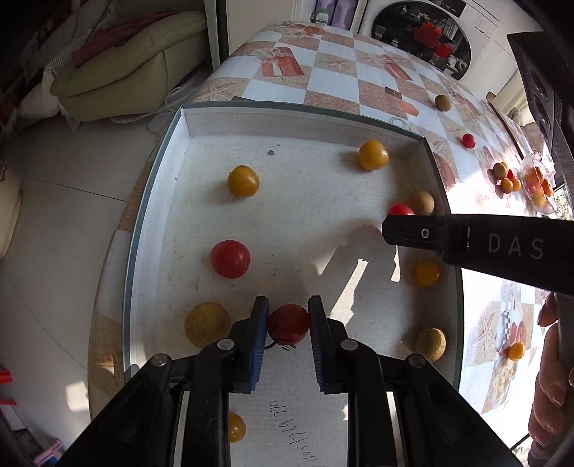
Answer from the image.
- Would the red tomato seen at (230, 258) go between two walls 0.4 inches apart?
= Nope
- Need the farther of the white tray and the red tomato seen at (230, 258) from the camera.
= white tray
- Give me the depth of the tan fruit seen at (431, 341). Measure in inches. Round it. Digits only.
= 5
